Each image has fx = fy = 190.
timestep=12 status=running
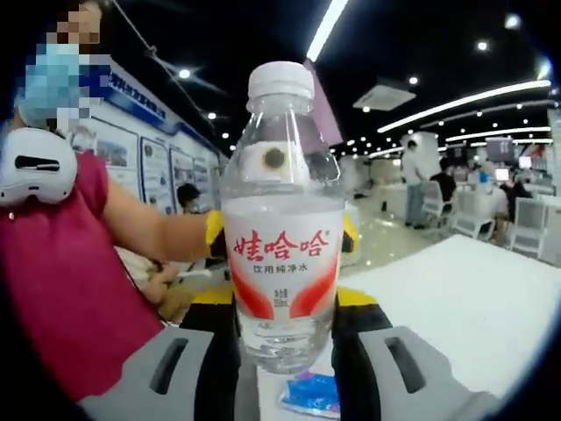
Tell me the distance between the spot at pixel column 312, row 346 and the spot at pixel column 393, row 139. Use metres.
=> 5.79 metres or so.
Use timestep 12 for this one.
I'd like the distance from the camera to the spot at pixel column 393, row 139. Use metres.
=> Estimated at 4.49 metres.
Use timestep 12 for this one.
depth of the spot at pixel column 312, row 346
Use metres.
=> It's 0.08 metres away.
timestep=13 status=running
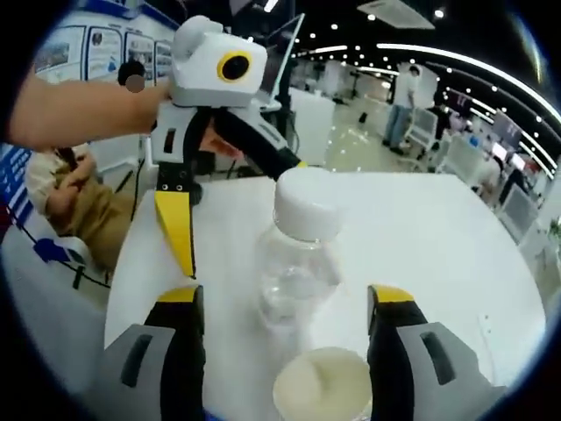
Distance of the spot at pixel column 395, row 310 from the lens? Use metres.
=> Depth: 0.07 metres.
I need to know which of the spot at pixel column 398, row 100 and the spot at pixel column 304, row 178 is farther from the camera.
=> The spot at pixel column 398, row 100 is further away.
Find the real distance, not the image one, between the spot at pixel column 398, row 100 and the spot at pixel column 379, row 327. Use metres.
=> My estimate is 3.54 metres.
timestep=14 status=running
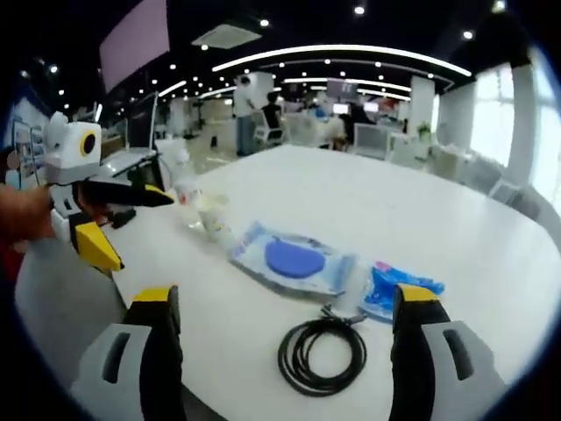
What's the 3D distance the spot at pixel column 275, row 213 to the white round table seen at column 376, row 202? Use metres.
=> I get 0.31 metres.
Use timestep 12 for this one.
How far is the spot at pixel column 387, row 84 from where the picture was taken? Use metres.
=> I'd estimate 2.14 metres.
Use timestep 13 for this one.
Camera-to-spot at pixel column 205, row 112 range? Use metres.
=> Estimated at 0.14 metres.
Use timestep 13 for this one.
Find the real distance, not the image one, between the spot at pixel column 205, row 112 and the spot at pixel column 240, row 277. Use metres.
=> Approximately 0.19 metres.
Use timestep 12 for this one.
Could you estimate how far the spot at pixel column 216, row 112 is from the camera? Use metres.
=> Maybe 3.31 metres.
